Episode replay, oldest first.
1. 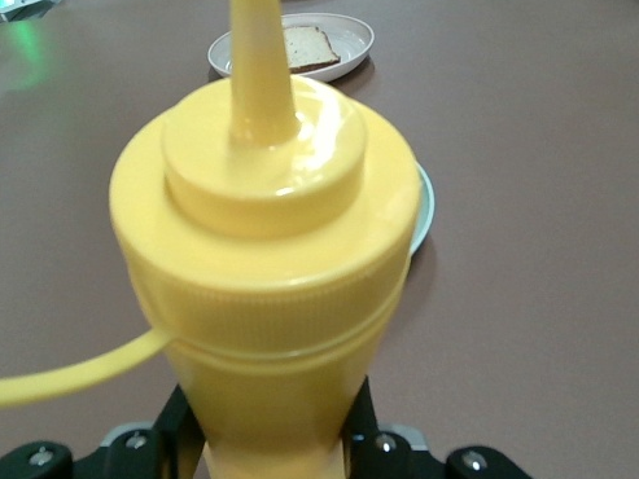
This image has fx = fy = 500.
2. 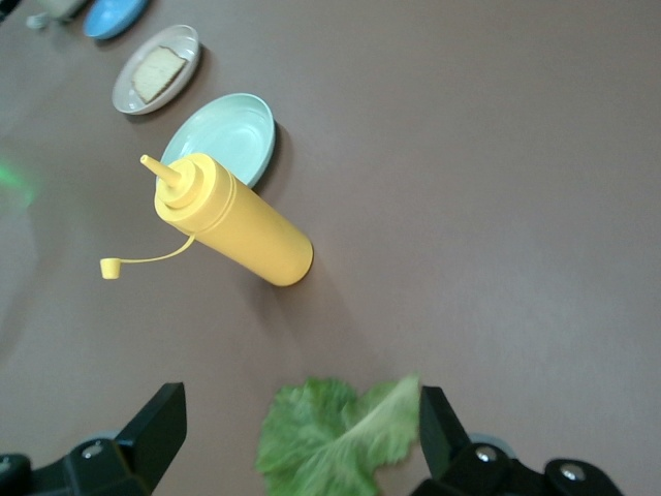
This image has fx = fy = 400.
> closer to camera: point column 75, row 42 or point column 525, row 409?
point column 525, row 409
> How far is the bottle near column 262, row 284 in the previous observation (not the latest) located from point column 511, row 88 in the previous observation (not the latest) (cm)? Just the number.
50.1
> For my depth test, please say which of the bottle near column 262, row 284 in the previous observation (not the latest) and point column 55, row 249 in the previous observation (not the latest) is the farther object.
point column 55, row 249 in the previous observation (not the latest)
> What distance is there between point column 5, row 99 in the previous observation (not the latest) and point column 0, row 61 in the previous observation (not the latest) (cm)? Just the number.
15.8
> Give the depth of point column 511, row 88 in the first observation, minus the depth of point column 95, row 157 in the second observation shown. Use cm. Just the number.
-22.8
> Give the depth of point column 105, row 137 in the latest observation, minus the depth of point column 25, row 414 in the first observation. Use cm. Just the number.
46.3
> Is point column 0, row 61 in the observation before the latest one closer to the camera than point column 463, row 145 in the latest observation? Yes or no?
no
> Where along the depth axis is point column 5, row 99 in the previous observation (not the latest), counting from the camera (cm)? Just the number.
60.9
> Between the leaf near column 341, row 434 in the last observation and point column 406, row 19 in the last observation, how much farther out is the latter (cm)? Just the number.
18.0
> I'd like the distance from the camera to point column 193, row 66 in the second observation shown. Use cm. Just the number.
68.0
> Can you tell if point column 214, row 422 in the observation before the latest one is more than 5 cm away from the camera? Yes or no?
yes
